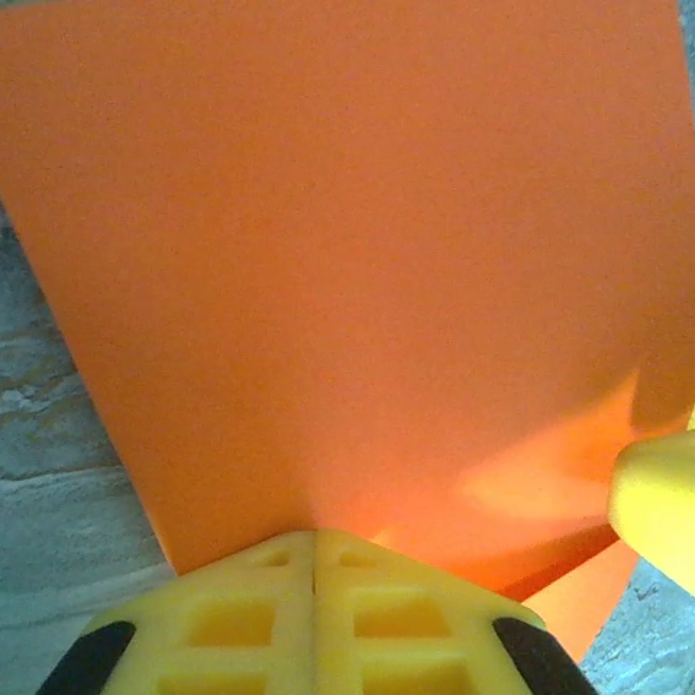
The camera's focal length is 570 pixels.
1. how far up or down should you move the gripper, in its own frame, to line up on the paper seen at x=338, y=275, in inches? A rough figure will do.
2 inches up.
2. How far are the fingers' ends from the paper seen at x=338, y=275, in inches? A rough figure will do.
2 inches.
